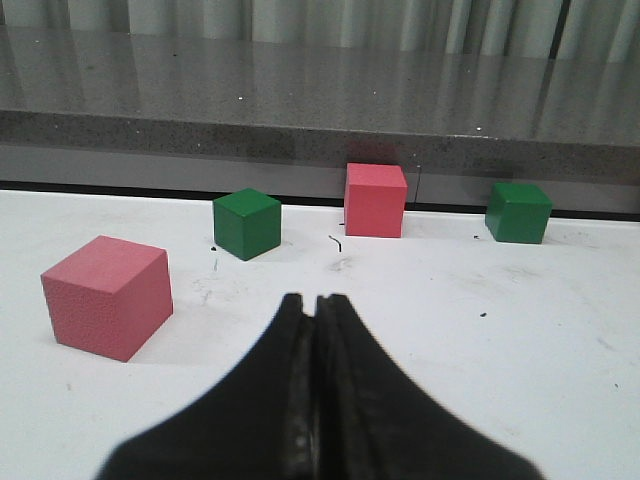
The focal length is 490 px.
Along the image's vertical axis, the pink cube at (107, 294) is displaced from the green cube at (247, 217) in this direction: down.
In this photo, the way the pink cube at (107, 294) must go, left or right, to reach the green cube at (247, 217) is right.
